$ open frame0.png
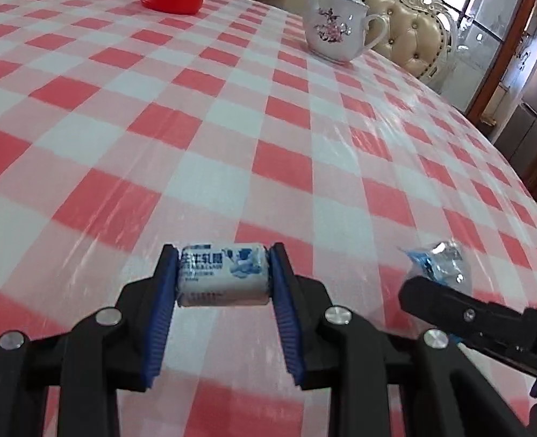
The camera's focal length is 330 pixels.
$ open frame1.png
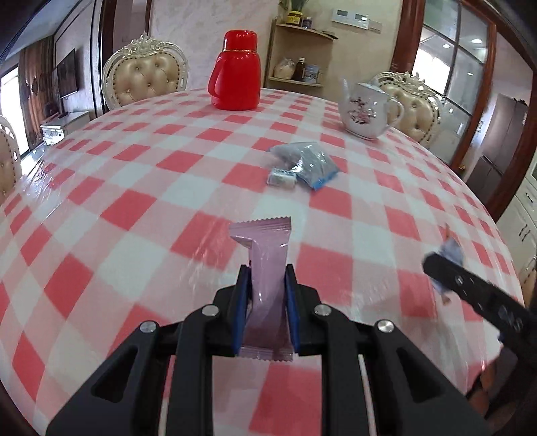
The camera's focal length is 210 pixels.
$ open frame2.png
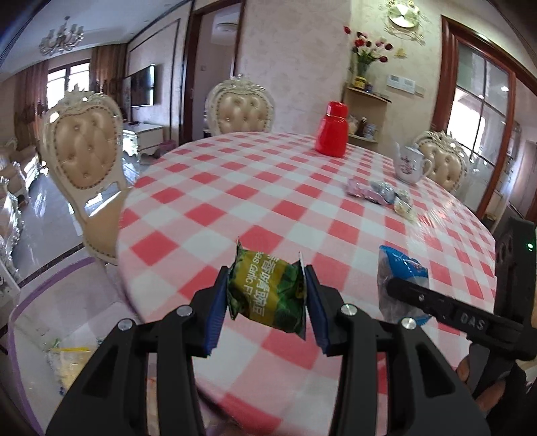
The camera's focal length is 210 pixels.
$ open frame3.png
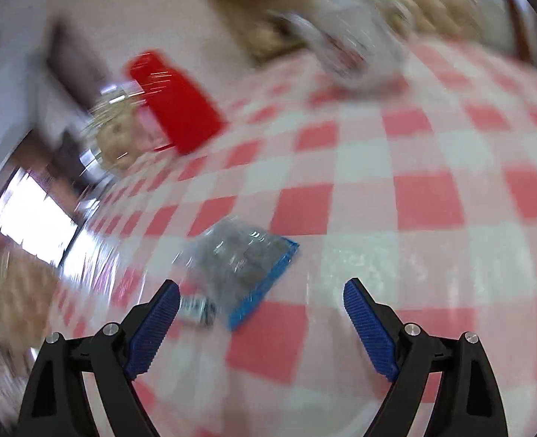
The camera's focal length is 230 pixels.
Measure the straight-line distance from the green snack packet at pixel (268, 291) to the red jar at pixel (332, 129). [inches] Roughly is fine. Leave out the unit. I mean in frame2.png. 32
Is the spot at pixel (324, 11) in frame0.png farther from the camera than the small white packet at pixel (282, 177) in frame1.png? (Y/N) Y.
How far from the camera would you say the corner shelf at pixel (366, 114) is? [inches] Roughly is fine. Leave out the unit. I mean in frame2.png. 55
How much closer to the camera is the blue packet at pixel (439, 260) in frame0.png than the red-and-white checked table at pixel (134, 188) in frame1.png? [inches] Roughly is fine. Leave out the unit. 3
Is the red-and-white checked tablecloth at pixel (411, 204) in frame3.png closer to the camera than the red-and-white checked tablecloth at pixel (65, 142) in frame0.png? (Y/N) Y.
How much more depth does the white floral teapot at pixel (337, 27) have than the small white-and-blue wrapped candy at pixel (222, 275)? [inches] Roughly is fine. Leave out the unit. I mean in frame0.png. 18
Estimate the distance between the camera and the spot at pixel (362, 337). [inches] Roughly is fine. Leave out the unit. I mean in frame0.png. 3
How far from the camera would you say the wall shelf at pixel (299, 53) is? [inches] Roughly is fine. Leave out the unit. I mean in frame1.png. 40
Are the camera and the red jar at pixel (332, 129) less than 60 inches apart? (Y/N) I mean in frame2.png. Y.
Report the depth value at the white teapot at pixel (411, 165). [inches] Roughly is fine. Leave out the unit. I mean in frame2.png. 26
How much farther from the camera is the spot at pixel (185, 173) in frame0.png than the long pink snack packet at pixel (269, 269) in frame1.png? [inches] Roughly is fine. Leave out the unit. 5
